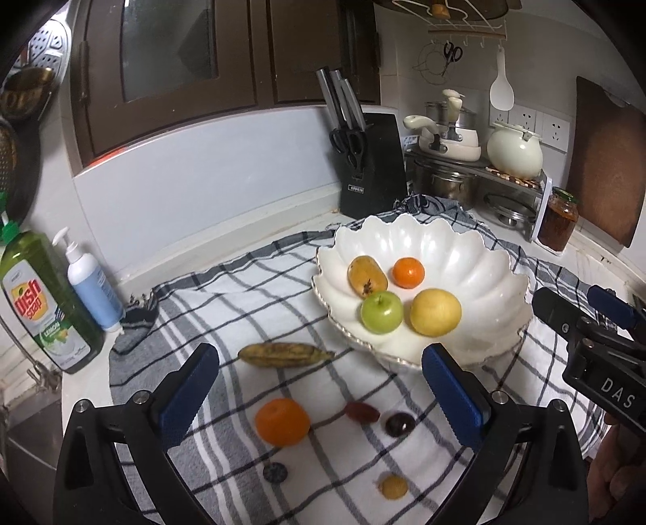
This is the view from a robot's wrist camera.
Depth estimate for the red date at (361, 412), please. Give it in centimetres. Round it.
20
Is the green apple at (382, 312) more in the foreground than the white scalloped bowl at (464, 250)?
Yes
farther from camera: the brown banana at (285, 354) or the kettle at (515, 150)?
kettle
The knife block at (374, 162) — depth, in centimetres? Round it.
44
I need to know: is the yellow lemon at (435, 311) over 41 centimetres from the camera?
No
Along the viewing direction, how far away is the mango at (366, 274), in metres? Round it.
0.31
